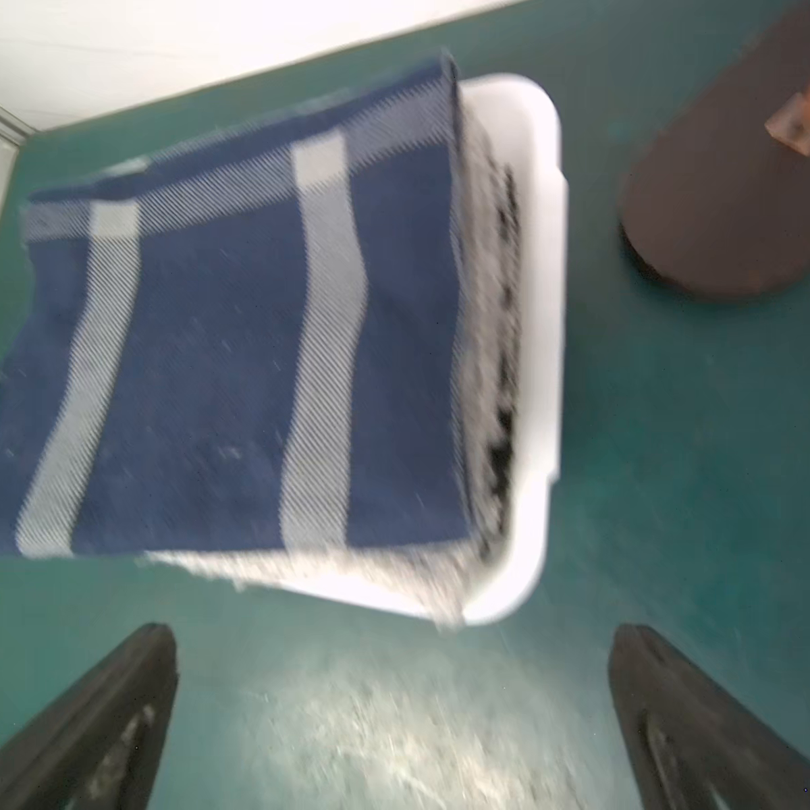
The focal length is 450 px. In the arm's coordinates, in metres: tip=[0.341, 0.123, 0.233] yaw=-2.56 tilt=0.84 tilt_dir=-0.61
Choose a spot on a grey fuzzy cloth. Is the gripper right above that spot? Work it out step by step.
Grey fuzzy cloth: at (431, 572)
Where the gripper would land: (491, 605)
Error right in the image ≈ -0.021 m
Error up in the image ≈ 0.013 m
Image right, in the arm's axes = (cos(yaw), sin(yaw)) = (cos(-2.56), sin(-2.56)) = (-0.836, -0.549)
Image up, in the arm's axes = (-sin(yaw), cos(yaw)) = (0.549, -0.836)
Move = error right × image right + error up × image up = -0.021 × (-0.836, -0.549) + 0.013 × (0.549, -0.836) = (0.025, 0.001) m
New position = tip + move = (0.341, 0.123) + (0.025, 0.001) = (0.366, 0.124) m
Length of the move = √(0.025² + 0.001²) = 0.025 m
Lined up (within 0.02 m)? 0.025 ≥ 0.02, so no
